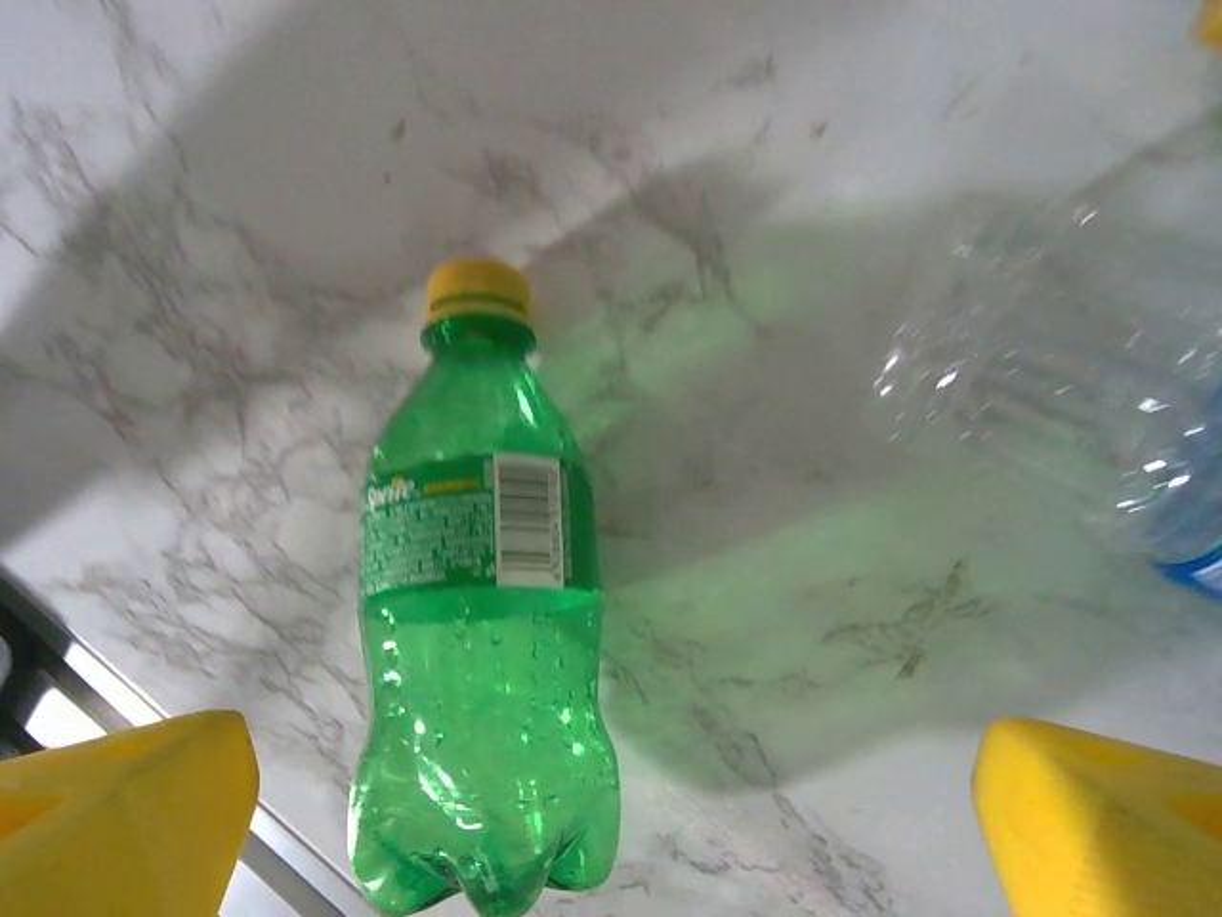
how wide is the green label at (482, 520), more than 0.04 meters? No
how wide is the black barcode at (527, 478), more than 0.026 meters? No
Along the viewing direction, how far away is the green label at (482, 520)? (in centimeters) 17 centimeters
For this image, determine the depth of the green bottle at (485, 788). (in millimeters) 157 millimeters
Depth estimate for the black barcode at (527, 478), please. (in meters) 0.18 meters
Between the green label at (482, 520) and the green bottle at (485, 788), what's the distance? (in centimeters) 6 centimeters
